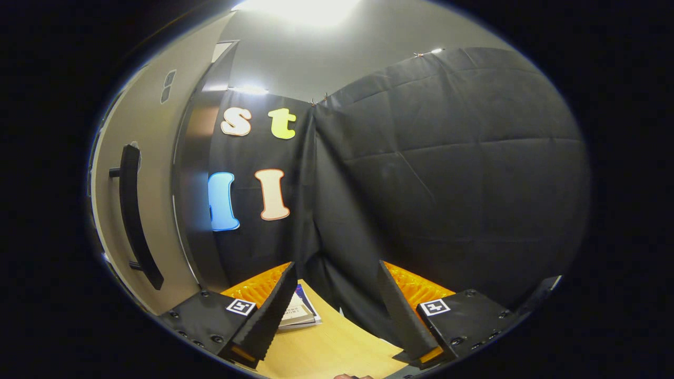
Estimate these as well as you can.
(1) Where along the depth axis is pixel <241, 221>, counting from the camera?
Solution: 765 mm
(2) Let me know whether pixel <214, 262> is farther from the camera than 300 mm.
Solution: yes
(3) Taking depth into account, what's the distance between pixel <250, 166> and pixel <369, 283>?
Solution: 970 mm
(4) What is the depth value of pixel <250, 166>?
Solution: 840 mm
(5) Is pixel <319, 110> or is pixel <475, 217> the farther one from the camera?
Solution: pixel <319, 110>
(6) How much more remote from the camera is pixel <369, 283> than pixel <206, 140>?
Solution: 367 mm
